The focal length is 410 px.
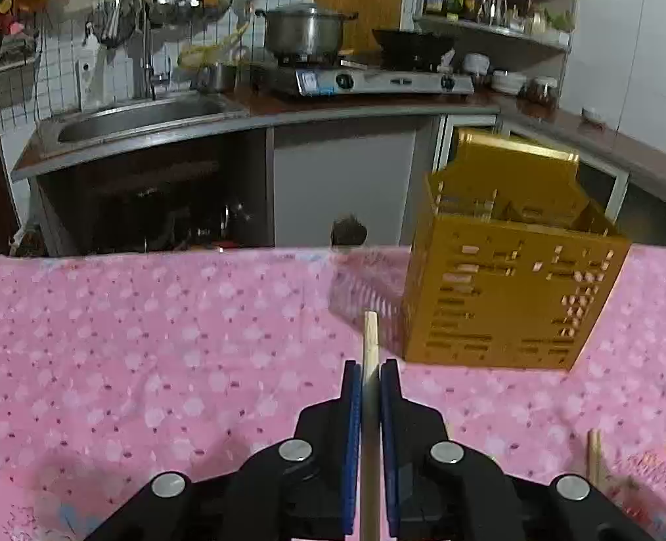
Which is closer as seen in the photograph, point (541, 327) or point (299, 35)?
point (541, 327)

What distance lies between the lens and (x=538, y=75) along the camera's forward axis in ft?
5.326

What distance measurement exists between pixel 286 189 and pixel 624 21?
161.4 cm

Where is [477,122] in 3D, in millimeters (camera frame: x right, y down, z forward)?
(500, -524, 1295)

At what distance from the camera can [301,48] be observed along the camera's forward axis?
3.487ft

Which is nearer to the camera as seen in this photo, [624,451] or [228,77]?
[624,451]

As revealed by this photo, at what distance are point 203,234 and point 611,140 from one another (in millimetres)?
1493

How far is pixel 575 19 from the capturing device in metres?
1.362

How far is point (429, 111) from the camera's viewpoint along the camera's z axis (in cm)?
115.5

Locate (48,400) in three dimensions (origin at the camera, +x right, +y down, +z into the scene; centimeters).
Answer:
(-22.1, 9.8, 24.3)

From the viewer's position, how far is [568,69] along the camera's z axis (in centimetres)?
149.7

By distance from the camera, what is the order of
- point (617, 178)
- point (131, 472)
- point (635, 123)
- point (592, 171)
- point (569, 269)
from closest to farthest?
point (131, 472), point (569, 269), point (617, 178), point (592, 171), point (635, 123)

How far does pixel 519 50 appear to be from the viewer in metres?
1.645

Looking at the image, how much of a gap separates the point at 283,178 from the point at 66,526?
97.7cm

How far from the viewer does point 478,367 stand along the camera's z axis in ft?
0.997

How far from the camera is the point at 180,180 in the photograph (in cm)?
94.9

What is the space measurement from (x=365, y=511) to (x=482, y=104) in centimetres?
144.9

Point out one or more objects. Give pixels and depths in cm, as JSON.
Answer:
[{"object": "perforated yellow utensil holder", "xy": [508, 276], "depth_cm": 25.5}, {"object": "sink", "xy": [140, 117], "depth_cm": 100.3}, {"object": "pink floral tablecloth", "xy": [140, 348], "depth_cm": 30.0}, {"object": "pale wooden chopstick", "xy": [370, 334], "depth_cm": 13.1}, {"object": "pot", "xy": [303, 30], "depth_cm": 103.0}]
